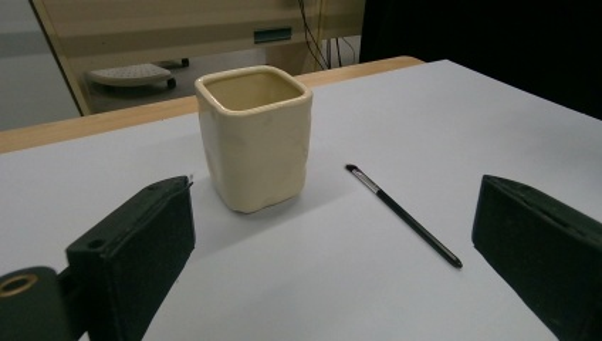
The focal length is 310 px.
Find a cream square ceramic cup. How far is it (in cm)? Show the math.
Pixel: (253, 100)
Edges: (249, 68), (271, 203)
Size in the image = √((271 − 249)² + (203 − 68)²) = 137 px
Actual size ≈ 12.5 cm
Depth = focal length × actual size ÷ size in the image = 310 × 12.5 ÷ 137 = 28.3 cm
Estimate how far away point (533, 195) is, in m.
0.076
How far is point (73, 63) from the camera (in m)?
1.157
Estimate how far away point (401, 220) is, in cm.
29.0
